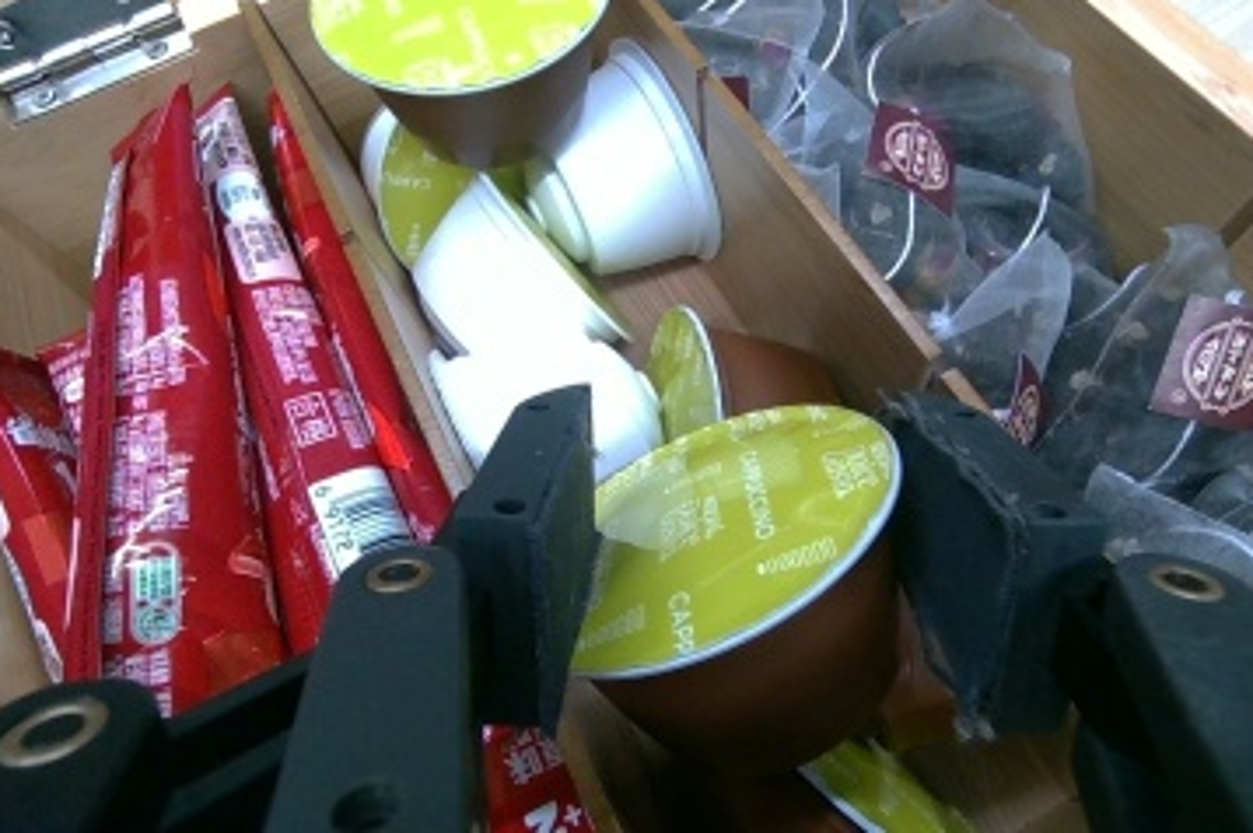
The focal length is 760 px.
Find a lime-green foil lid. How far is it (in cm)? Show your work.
Pixel: (428, 43)
Endpoints: (320, 43), (575, 43)
Apparent size = 575 − 320 = 255 px
True size ≈ 4.3 cm
Depth = focal length × true size ÷ apparent size = 760 × 4.3 ÷ 255 = 12.8 cm
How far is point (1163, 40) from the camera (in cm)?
13.2
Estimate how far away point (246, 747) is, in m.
0.061
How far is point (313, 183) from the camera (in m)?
0.149
